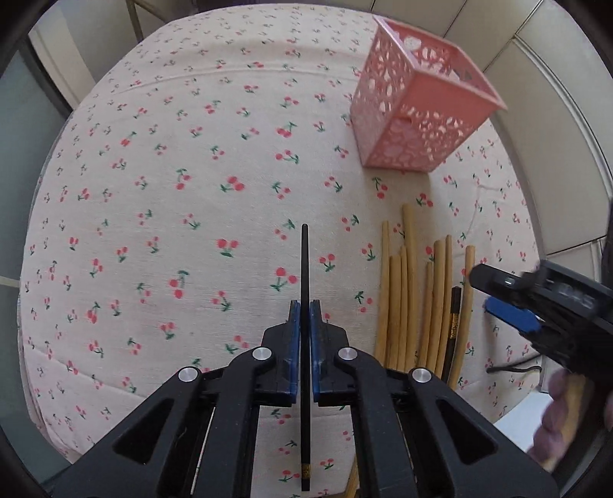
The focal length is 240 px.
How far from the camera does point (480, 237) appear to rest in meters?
0.18

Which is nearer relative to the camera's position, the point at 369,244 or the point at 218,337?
the point at 218,337

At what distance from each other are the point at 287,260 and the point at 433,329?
0.12 m

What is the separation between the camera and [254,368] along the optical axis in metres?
0.07

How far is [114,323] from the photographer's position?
127mm

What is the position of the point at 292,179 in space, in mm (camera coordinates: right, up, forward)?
(-10, 52, 169)

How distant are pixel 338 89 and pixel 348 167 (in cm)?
9.9

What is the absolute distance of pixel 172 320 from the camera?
0.14m

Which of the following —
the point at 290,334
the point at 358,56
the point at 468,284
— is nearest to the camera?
the point at 290,334

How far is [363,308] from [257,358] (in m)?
0.10

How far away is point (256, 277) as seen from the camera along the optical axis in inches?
5.92

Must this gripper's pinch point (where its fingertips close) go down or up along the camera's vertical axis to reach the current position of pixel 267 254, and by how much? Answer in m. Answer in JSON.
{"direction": "up", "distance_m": 0.032}

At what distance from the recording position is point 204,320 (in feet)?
0.46

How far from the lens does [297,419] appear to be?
13.3cm

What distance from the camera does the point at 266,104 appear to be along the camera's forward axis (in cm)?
18.2

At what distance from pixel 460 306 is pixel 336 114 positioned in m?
0.20

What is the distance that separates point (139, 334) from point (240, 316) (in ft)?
0.26

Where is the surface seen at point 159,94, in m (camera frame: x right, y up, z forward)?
(-0.154, 0.164, 0.172)

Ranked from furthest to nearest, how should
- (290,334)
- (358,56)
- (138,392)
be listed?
(358,56)
(138,392)
(290,334)

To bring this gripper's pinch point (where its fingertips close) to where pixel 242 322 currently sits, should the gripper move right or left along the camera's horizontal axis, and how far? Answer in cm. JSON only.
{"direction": "left", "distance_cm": 4.0}

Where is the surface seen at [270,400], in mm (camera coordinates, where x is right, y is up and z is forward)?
(-11, -48, 64)

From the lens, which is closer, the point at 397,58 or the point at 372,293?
the point at 397,58

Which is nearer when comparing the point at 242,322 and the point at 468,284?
the point at 242,322

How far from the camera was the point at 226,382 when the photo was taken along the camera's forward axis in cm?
6.2

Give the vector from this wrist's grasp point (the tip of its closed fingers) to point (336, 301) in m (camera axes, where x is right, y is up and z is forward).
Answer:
(0.020, 0.001, 0.024)

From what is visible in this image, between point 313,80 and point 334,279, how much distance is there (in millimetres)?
196

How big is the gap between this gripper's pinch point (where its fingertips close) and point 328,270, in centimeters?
3.8
